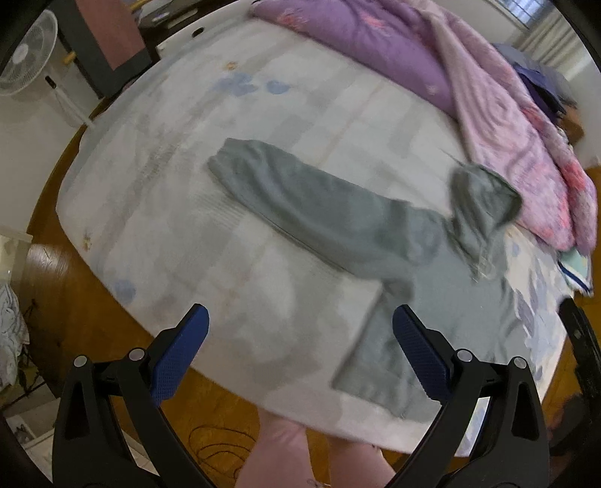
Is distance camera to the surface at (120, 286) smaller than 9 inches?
no
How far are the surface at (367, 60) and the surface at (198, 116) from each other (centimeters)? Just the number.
49.1
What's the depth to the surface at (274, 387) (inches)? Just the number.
14.7
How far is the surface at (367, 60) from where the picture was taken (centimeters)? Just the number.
49.2
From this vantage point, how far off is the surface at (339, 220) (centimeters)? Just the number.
42.8
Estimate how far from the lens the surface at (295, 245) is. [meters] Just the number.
0.413
